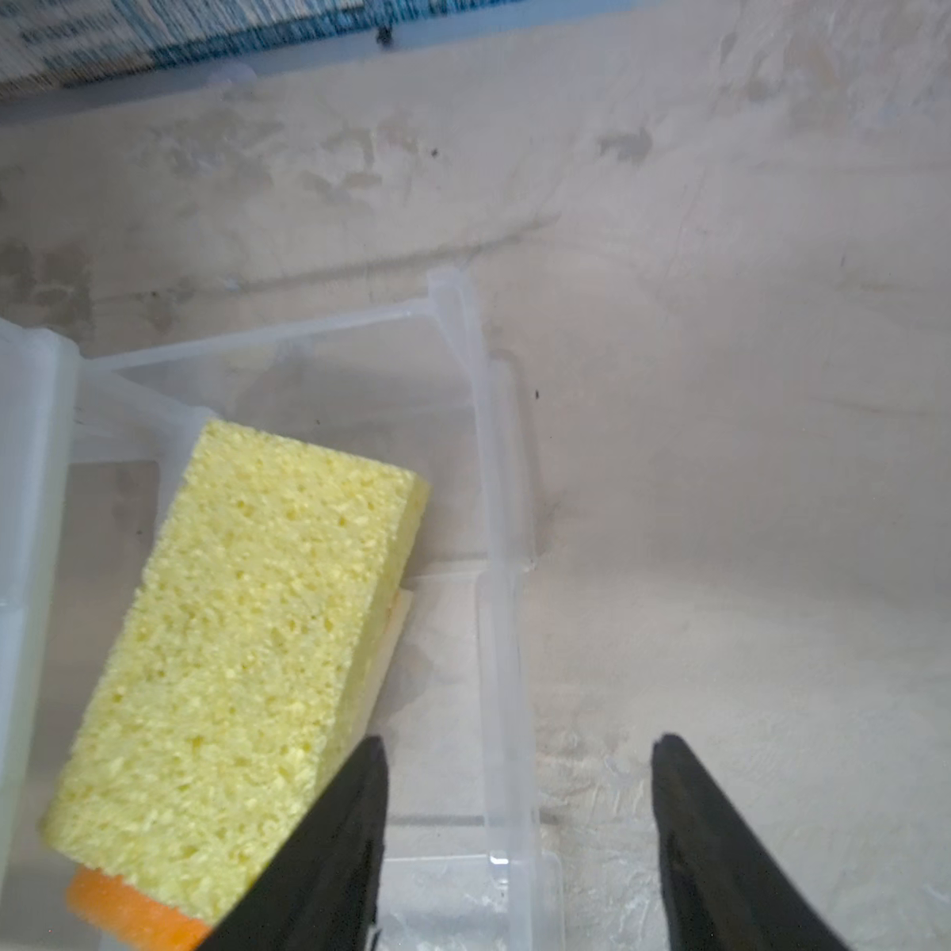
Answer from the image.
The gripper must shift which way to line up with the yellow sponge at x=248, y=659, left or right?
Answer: left
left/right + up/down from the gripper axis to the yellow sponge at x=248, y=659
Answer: 0.08 meters to the left, 0.03 meters down
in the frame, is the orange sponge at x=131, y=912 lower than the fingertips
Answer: yes
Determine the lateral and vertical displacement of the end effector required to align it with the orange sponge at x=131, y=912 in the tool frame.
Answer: 0.11 meters to the left, 0.09 meters down
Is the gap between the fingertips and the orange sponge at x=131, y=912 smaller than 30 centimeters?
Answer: yes
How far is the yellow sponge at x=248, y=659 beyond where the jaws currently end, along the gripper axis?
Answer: 0.05 meters
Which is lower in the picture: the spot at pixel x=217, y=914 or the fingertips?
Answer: the spot at pixel x=217, y=914
